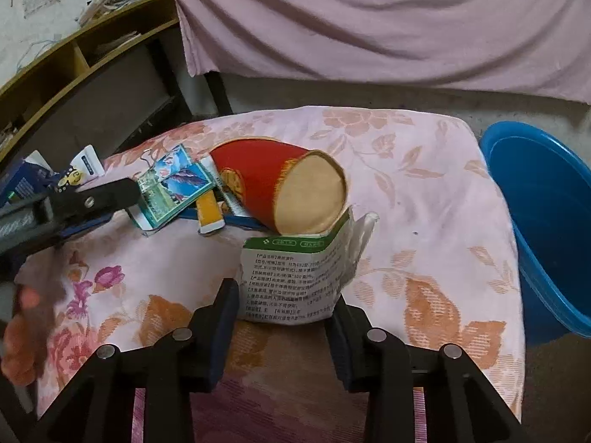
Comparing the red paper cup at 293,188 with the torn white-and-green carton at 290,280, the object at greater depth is the red paper cup.
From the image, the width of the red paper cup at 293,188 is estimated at 4.7 centimetres.
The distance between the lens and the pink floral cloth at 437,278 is 11.0 centimetres.
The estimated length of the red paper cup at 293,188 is 7.5 centimetres.
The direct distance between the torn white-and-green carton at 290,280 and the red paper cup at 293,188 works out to 4.6 centimetres.
